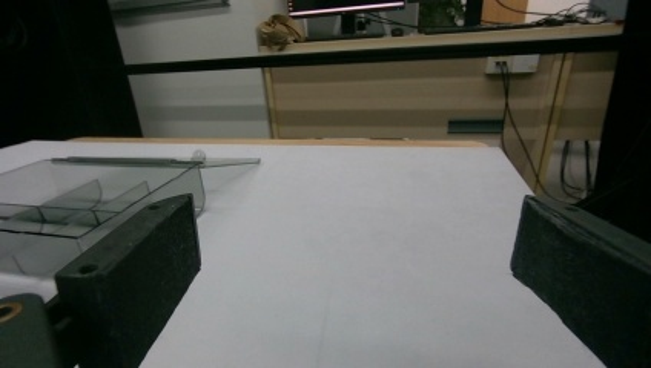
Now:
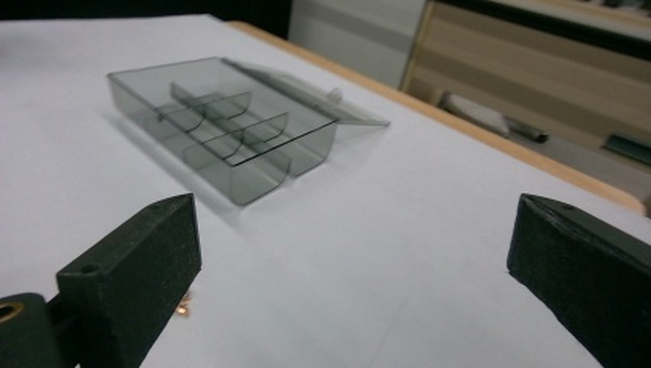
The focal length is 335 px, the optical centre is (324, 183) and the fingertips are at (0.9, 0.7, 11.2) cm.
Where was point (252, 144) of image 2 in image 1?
[109, 219]
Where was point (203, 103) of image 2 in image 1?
[36, 206]
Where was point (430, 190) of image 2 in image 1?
[319, 194]
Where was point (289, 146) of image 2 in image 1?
[149, 199]
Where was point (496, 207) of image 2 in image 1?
[382, 184]
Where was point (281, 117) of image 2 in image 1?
[139, 188]
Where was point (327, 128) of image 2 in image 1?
[190, 172]
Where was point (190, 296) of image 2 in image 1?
out of view
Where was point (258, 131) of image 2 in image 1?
[115, 207]
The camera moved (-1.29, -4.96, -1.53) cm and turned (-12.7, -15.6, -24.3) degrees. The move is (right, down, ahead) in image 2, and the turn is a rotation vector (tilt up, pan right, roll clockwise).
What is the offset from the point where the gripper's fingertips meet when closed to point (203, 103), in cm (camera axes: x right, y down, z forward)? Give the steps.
Match in image 1: (36, 206)
Lens distortion: small
With the camera's turn undone = (36, 206) rotated by (12.7, 15.6, 24.3) degrees = (185, 46)
Shift in y = 46 − 103 = -57 px
Pixels from centre = 46 − 183 = -137 px
Depth = (focal length × move down − pixels from centre × move ahead) / shift = (335 × (-4.96) − (-137) × (-1.53)) / (-57) = (-1661.6 − 209.61) / (-57) = -1871.21 / (-57) = 32.8 cm
Right of the camera ≈ -12.0 cm
Down from the camera ≈ -7.9 cm
Offset = (right, down, depth) − fingertips = (-12.0, -7.9, 32.8) − (0.9, 0.7, 11.2) = (-12.9, -8.6, 21.6) cm
Between the fingers? no
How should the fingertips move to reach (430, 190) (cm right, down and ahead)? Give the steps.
Match in image 1: (319, 194)
Lens distortion: small
With the camera's turn undone = (319, 194) rotated by (12.7, 15.6, 24.3) degrees = (422, 137)
Shift in y = 137 − 190 = -53 px
Pixels from centre = 137 − 183 = -46 px
Depth = (focal length × move down − pixels from centre × move ahead) / shift = (335 × (-4.96) − (-46) × (-1.53)) / (-53) = (-1661.6 − 70.38) / (-53) = -1731.98 / (-53) = 32.7 cm
Right of the camera = (x − centre x) × depth / focal length = (430 − 324) × 32.7 / 335 = 10.3 cm
Down from the camera = (y − centre y) × depth / focal length = (190 − 183) × 32.7 / 335 = 0.7 cm
Offset = (right, down, depth) − fingertips = (10.3, 0.7, 32.7) − (0.9, 0.7, 11.2) = (9.4, 0.0, 21.5) cm
Between the fingers? no
